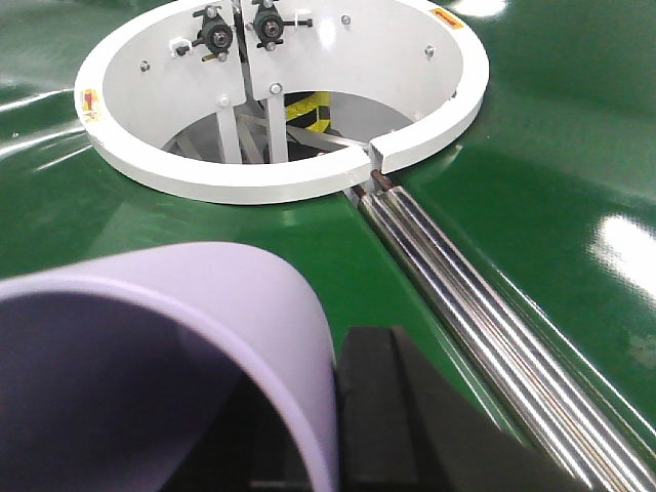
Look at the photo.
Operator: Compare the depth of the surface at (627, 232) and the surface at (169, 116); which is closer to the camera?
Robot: The surface at (627, 232).
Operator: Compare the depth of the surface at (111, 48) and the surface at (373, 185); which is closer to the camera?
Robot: The surface at (373, 185).
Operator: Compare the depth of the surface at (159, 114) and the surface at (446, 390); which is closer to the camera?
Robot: The surface at (446, 390).
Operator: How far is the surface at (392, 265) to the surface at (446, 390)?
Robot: 49.0 cm.
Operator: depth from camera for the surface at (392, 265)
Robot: 57.9 cm.
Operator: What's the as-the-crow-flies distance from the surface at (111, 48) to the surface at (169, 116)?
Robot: 16.7 cm.
